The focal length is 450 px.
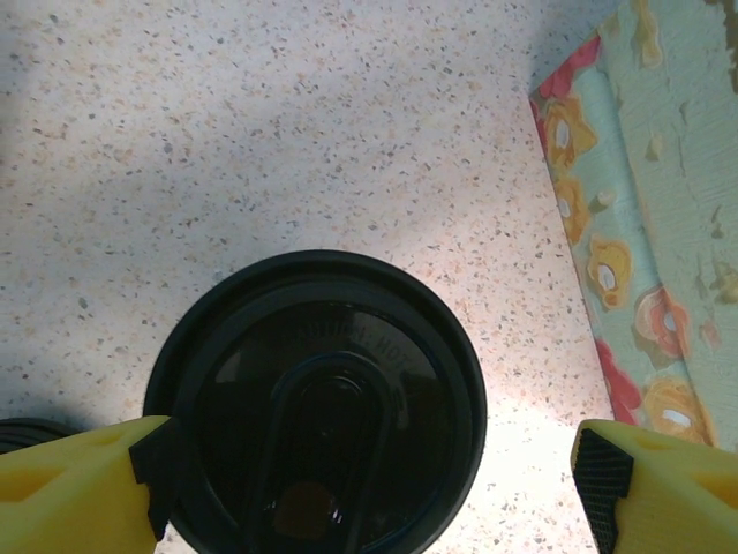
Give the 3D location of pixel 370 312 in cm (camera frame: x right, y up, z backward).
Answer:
(0.0, -0.9, -11.2)

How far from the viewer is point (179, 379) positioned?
10.9cm

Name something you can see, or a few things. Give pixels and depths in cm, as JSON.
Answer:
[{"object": "takeout coffee", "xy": [317, 392], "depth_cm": 10.8}]

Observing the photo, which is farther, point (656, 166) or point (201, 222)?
point (201, 222)

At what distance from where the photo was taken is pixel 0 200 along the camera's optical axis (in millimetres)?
211

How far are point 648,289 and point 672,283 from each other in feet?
0.051

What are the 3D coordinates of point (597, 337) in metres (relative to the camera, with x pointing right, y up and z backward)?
(0.124, -0.033, -0.242)

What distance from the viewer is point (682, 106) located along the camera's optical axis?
15.6cm

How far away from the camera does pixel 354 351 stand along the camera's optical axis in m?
0.110

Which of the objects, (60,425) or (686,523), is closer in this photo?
(686,523)

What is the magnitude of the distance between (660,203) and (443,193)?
10.1 centimetres

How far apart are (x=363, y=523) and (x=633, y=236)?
0.168m

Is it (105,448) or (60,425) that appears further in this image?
(60,425)

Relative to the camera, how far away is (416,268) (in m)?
0.236

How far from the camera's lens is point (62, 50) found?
220 mm

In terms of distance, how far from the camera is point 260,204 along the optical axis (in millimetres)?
228

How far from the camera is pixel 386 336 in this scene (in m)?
0.112

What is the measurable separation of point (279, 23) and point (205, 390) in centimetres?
20.7
